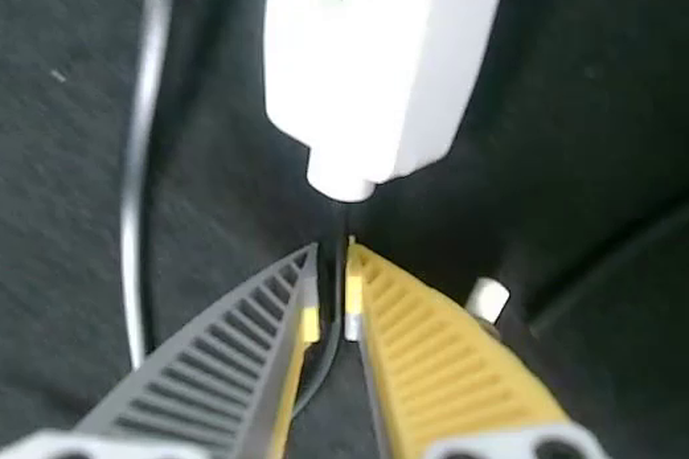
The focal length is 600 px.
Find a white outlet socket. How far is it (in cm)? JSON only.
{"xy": [386, 5], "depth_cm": 8.0}
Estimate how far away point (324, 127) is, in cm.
9.1
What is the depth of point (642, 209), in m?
0.105
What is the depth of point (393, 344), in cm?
9.3
